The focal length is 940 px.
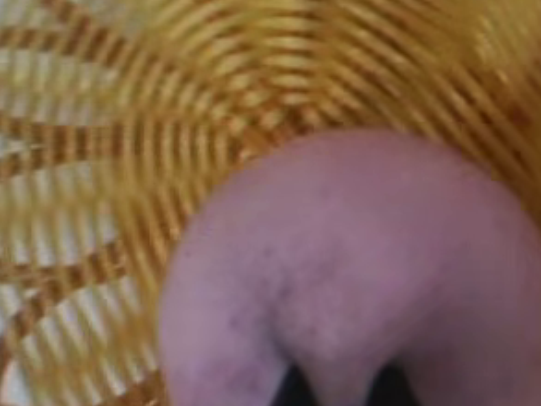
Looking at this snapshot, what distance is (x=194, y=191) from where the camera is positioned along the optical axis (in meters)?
0.19

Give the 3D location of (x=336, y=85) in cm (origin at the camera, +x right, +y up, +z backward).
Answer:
(1.2, 2.2, -17.5)

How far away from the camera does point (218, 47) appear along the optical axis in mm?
180

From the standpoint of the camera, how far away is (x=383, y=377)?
0.12 meters

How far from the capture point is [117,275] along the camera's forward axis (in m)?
0.19

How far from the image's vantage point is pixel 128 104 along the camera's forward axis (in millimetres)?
189

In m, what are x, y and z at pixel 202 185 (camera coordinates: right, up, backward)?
(-0.013, 0.003, -0.185)

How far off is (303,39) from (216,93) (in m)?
0.02

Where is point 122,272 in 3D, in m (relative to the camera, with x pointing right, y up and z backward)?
(-0.029, -0.014, -0.193)

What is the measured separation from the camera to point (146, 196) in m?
0.19

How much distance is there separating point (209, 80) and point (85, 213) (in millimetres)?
38

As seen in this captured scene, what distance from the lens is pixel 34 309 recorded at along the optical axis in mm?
199

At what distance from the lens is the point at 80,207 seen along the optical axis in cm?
19.5

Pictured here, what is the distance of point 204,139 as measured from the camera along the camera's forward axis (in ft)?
0.60
